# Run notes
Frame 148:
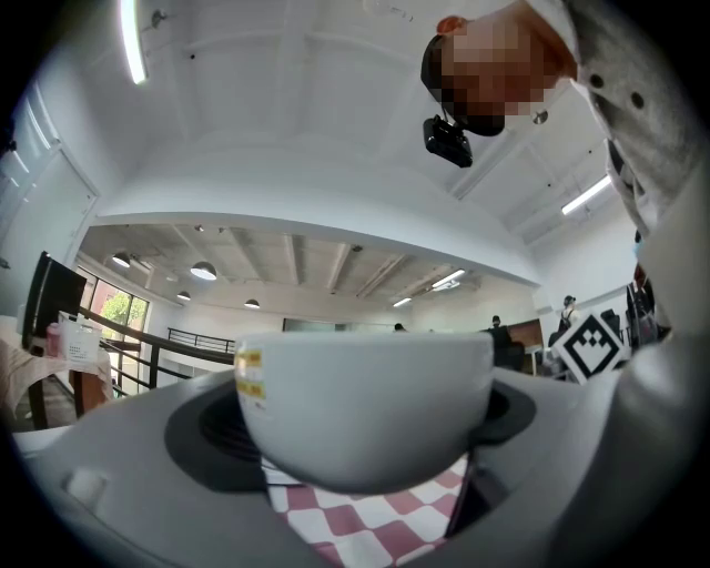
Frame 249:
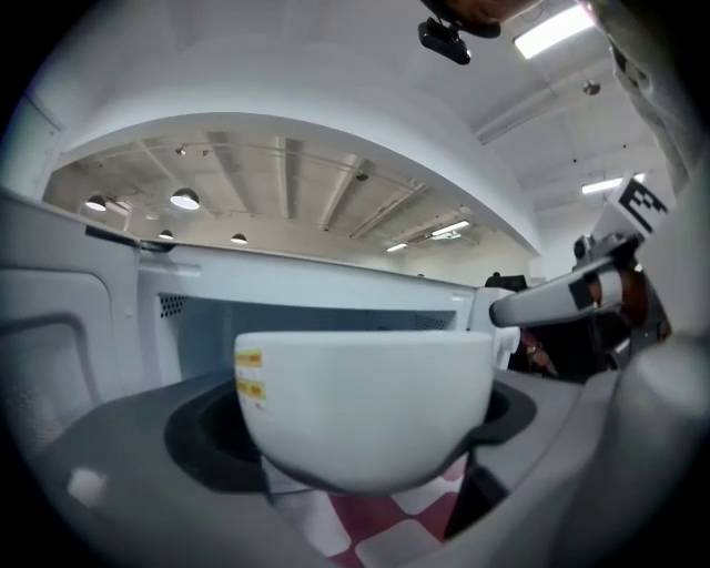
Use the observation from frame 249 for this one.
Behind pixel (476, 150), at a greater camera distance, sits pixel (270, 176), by 1.88 m.
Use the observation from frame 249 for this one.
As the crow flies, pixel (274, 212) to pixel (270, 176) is 2.13 m.
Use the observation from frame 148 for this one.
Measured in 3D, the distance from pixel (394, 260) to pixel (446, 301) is 3.11 m.
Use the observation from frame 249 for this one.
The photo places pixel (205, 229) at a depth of 4.76 m.
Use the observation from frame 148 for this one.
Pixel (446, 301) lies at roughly 6.15 m from the camera.
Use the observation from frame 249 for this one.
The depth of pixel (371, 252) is 7.27 m.
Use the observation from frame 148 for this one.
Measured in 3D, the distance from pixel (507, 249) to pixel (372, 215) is 3.00 m.
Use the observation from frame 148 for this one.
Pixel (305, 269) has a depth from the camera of 5.82 m.
